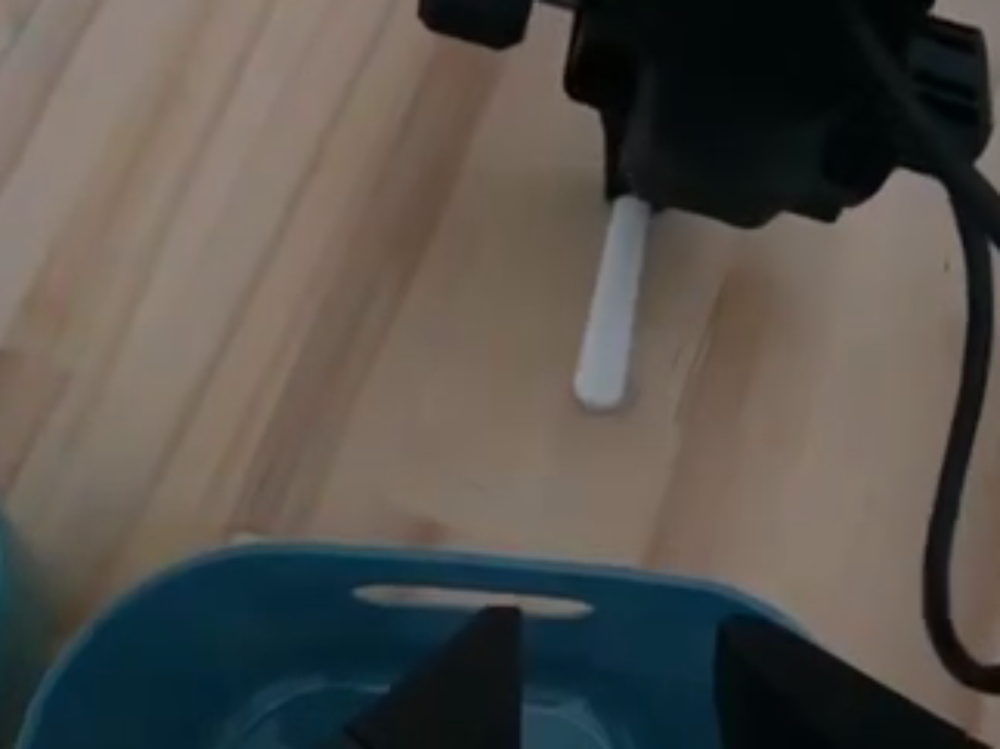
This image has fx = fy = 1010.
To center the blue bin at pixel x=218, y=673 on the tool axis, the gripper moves 10.3cm left and 8.9cm down.
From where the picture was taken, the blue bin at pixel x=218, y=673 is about 28.2cm away.
